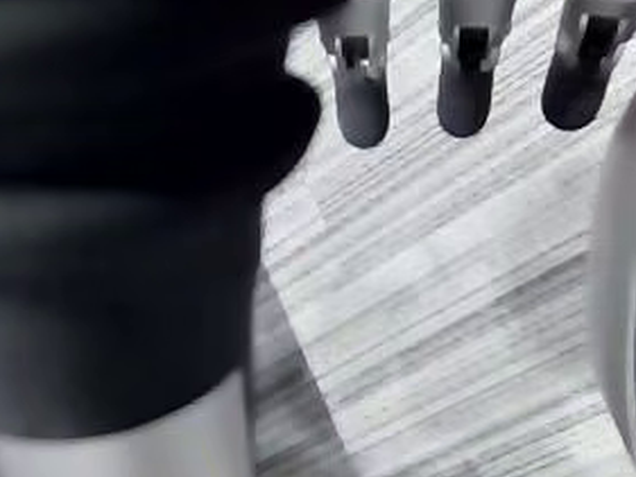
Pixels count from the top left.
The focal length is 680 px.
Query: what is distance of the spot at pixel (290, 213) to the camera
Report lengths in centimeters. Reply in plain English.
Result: The spot at pixel (290, 213) sits 69.6 cm from the camera.
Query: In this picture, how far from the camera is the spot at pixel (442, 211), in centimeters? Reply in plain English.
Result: The range from the camera to the spot at pixel (442, 211) is 60.7 cm.
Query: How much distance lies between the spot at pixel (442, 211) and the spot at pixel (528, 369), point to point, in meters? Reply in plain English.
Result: The spot at pixel (442, 211) and the spot at pixel (528, 369) are 0.158 m apart.
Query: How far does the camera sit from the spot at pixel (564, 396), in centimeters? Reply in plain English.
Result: The camera is separated from the spot at pixel (564, 396) by 55.2 cm.
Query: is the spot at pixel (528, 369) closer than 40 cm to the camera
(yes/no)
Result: no
